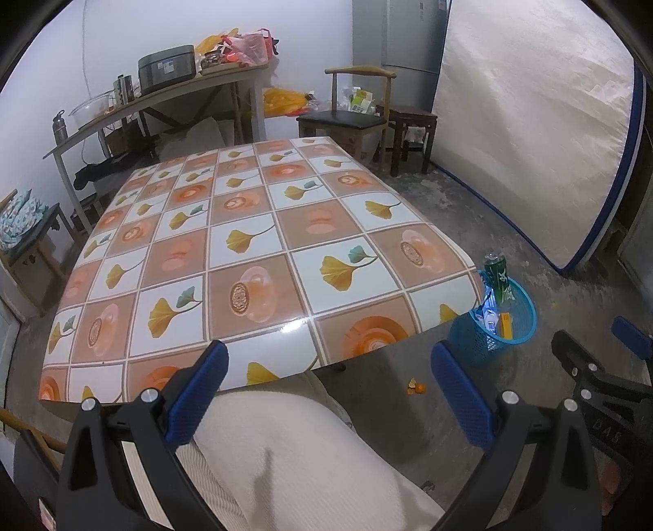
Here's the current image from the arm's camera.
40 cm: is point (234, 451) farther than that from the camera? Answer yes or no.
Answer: No.
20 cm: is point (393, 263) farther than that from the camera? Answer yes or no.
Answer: Yes.
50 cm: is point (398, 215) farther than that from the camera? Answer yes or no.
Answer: No.
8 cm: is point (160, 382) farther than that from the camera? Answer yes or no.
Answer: Yes.
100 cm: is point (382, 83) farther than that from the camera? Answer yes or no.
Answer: Yes.
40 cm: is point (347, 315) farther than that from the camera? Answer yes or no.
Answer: No.
